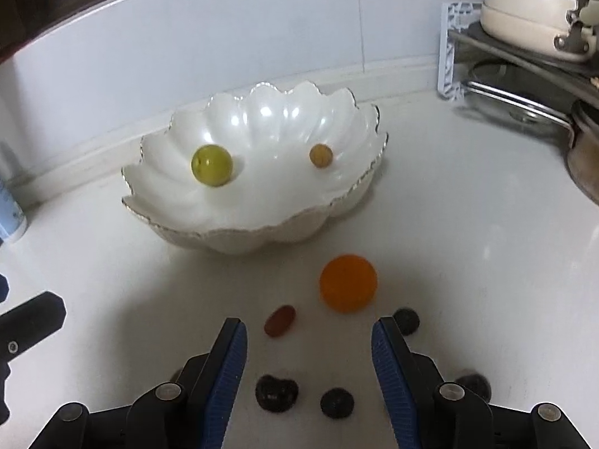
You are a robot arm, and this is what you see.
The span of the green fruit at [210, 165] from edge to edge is five centimetres.
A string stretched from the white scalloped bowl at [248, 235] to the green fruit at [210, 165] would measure fifteen centimetres.
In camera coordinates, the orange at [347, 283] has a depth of twenty-six centimetres.
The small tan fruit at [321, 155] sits thirty-eight centimetres from the camera.
